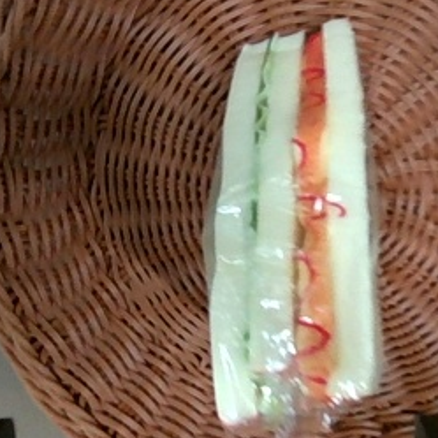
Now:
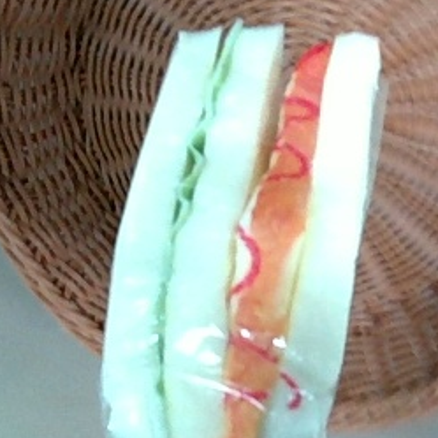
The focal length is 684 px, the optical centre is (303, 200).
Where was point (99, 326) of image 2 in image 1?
[74, 398]
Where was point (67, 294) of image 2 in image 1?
[44, 358]
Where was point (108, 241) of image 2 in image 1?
[97, 302]
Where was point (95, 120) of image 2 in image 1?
[108, 167]
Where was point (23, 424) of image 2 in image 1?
out of view
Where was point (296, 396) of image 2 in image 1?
moved
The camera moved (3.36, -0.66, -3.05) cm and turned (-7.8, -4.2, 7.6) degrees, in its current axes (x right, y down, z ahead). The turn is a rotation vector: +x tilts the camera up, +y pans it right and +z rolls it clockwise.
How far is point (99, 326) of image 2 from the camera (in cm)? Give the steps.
Same point in image 1: (74, 398)
Lens distortion: small
Without the rotation = (74, 398) rotated by (7.8, 4.2, -7.6) degrees = (155, 321)
Parallax in x = 155 - 99 = 56 px
Pixels from centre = 155 - 303 = -148 px
Depth = (focal length * move right - pixels from centre * move ahead) / parallax = (684 * 3.36 - (-148) * (-3.05)) / 56 = (2298.24 - 451.4) / 56 = 1846.84 / 56 = 33.0 cm
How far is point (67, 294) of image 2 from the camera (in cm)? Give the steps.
Same point in image 1: (44, 358)
Lens distortion: small
Without the rotation = (44, 358) rotated by (7.8, 4.2, -7.6) degrees = (121, 288)
Parallax in x = 121 - 67 = 54 px
Pixels from centre = 121 - 303 = -182 px
Depth = (focal length * move right - pixels from centre * move ahead) / parallax = (684 * 3.36 - (-182) * (-3.05)) / 54 = (2298.24 - 555.1) / 54 = 1743.14 / 54 = 32.3 cm
